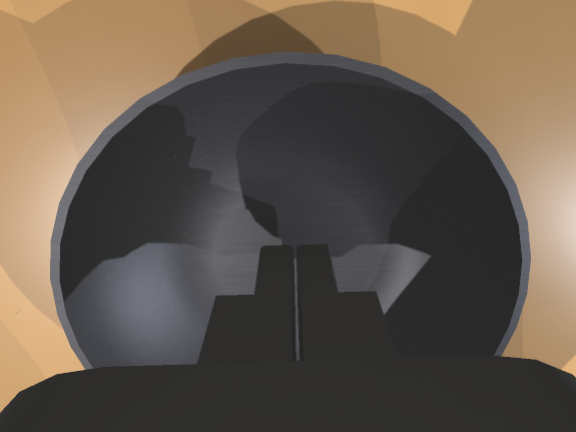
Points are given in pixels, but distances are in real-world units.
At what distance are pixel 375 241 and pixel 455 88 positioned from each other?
0.067 metres

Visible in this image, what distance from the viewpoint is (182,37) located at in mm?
141

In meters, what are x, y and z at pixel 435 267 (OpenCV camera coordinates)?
(0.061, 0.021, 0.164)

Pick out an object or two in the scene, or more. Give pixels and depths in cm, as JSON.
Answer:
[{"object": "bowl", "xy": [293, 182], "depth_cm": 15.8}]

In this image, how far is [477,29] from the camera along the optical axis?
140mm

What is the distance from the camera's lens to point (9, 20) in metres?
0.139

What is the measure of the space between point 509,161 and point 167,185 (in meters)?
0.135

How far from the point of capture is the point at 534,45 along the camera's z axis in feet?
0.467

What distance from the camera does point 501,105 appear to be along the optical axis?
15.1 centimetres

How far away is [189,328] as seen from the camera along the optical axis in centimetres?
17.7

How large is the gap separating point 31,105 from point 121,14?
4.9 cm

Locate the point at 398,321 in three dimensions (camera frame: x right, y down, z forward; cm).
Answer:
(4.9, 4.7, 17.7)

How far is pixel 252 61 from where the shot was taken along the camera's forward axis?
110 millimetres

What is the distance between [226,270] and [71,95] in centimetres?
9.0

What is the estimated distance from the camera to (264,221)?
0.164 m
